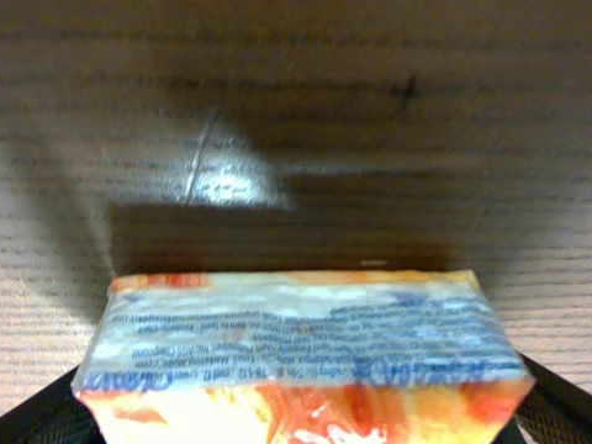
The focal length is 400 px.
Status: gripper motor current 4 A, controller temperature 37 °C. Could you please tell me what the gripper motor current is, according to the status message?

The gripper motor current is 4 A.

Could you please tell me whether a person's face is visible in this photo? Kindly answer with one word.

No

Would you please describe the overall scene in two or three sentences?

A colourful packaged item with orange, red and white areas and small blue print sits near the bottom of the view. Behind it is a dark brown surface with a wood-like grain, a few marks and a bright reflection. Dark parts, likely the gripper's, can be seen at the lower corners.

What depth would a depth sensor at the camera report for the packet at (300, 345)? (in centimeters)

about 6.3 centimeters

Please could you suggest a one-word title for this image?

Package

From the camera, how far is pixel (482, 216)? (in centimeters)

about 8.0 centimeters

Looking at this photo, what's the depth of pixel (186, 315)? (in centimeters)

about 6.8 centimeters

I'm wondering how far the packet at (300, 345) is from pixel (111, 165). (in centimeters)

about 4.4 centimeters

